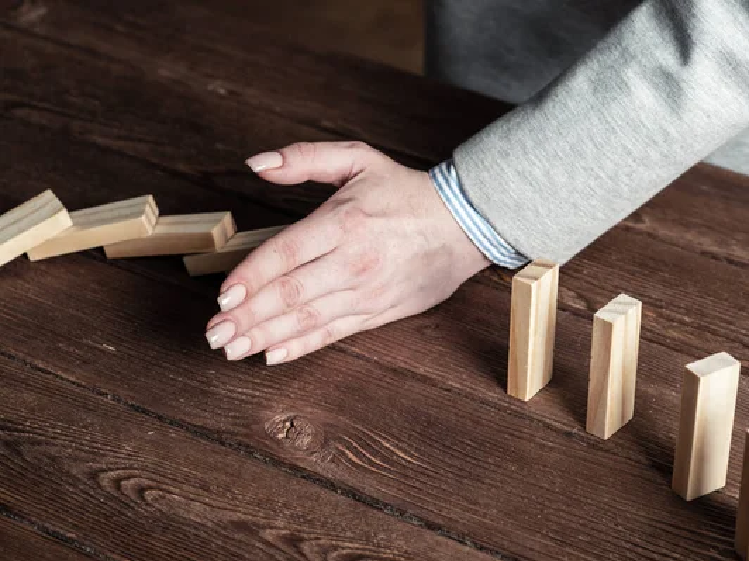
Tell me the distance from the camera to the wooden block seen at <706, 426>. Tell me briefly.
Its depth is about 80.2 cm.
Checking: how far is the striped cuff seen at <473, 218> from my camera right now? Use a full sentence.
The camera is 95.1 cm from the striped cuff seen at <473, 218>.
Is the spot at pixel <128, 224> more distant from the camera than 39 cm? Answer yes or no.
yes
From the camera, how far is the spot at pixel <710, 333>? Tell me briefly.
Its depth is about 92.2 cm.
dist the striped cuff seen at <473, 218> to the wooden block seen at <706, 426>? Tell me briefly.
Around 21.2 cm, point to point.
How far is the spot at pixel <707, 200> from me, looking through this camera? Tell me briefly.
Maybe 102.6 cm.
